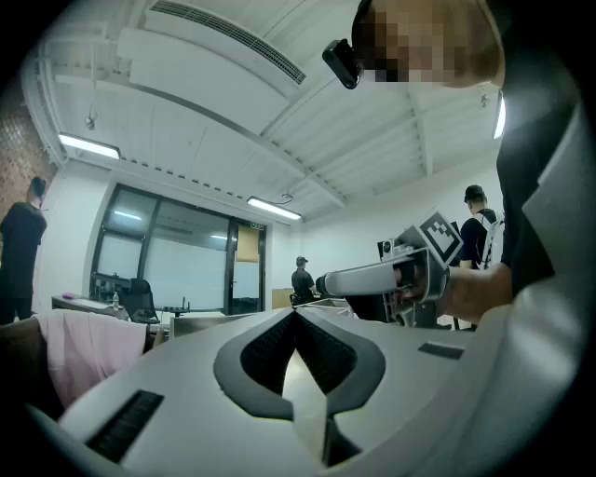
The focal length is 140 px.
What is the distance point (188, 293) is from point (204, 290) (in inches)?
12.65

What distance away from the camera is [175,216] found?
2.321 m

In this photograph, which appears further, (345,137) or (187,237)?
(187,237)

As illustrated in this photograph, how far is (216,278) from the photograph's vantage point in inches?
106.41

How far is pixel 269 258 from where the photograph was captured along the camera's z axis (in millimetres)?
3481

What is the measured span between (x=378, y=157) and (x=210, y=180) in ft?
9.892

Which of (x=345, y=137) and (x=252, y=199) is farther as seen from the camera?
(x=252, y=199)

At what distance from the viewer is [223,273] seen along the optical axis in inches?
111.24

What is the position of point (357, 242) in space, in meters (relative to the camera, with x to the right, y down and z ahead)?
(1.277, 0.096, 2.886)

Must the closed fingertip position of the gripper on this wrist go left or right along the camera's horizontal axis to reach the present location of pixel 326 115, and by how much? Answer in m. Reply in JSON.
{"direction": "right", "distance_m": 0.336}

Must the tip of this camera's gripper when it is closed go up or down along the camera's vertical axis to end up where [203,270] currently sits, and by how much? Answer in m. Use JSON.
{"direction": "down", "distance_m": 0.614}

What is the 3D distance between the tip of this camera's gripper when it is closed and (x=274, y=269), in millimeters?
3444

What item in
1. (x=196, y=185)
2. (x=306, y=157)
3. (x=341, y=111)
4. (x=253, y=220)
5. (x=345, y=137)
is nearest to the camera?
(x=341, y=111)

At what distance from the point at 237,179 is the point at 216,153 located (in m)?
0.678

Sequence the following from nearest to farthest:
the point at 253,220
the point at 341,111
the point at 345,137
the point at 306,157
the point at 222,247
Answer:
the point at 341,111
the point at 345,137
the point at 306,157
the point at 222,247
the point at 253,220

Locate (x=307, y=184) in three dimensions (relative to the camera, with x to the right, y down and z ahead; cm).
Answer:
(19.8, -105.0, 265.6)

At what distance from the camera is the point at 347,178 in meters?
2.494

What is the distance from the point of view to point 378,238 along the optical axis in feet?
8.471

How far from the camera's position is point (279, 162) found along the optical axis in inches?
70.54

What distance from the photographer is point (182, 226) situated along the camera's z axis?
2393 mm

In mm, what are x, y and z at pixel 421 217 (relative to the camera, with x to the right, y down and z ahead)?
(2248, -377, 2059)

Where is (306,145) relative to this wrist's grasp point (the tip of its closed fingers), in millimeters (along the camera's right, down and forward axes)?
(124, -1389, 1702)

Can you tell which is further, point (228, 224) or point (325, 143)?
point (228, 224)

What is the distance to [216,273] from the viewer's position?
2730mm

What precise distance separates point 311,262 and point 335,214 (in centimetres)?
136.3

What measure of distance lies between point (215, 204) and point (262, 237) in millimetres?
1428

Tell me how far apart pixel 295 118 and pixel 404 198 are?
239.5 centimetres
